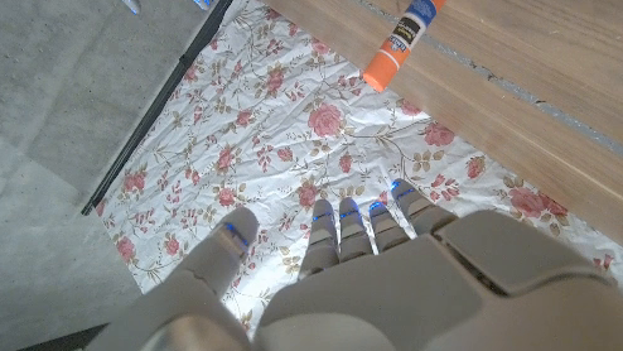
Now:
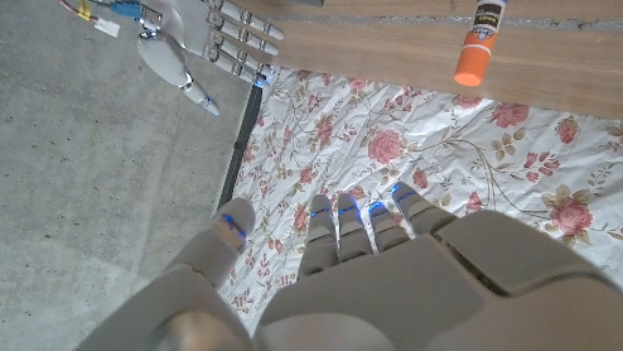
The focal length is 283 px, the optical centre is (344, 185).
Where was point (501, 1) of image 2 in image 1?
[421, 22]
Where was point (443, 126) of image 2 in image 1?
[381, 122]
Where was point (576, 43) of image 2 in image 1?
[488, 92]
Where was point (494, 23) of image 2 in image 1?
[409, 40]
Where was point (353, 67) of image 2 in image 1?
[319, 29]
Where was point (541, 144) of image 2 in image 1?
[451, 171]
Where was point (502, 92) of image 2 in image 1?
[437, 113]
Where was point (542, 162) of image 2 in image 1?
[447, 186]
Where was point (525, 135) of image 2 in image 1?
[442, 158]
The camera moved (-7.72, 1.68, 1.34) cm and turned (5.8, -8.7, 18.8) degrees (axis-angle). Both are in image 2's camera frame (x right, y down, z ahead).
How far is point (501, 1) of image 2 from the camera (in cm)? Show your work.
Match in image 1: (421, 22)
Lens distortion: small, but non-square pixels can throw off triangulation
Estimated depth ≈ 26.4 cm
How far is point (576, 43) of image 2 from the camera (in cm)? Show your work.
Match in image 1: (488, 92)
Lens distortion: small, but non-square pixels can throw off triangulation
Estimated depth ≈ 34.1 cm
